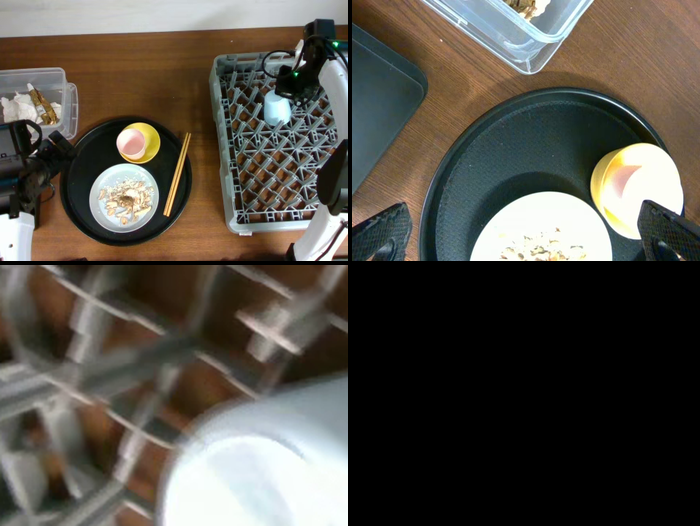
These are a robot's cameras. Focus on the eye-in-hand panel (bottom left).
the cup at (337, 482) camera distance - 9.9 cm
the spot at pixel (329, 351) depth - 19.3 cm
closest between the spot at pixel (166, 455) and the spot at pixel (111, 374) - the spot at pixel (111, 374)
